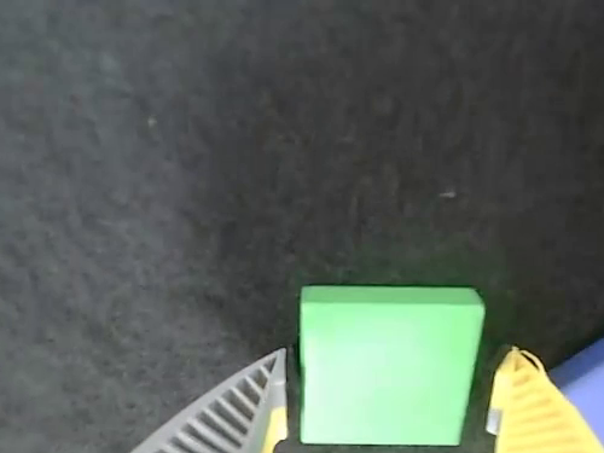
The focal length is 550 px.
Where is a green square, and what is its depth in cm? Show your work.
Position in the image: (388, 350)
Endpoints: (302, 364), (473, 366)
Apparent span = √((473 − 302)² + (366 − 364)²) = 171 px
Physical span ≈ 3.8 cm
Depth = focal length × physical span ÷ apparent span = 550 × 3.8 ÷ 171 = 12.2 cm
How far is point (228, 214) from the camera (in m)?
0.109
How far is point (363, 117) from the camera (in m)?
0.101
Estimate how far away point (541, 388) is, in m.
0.109
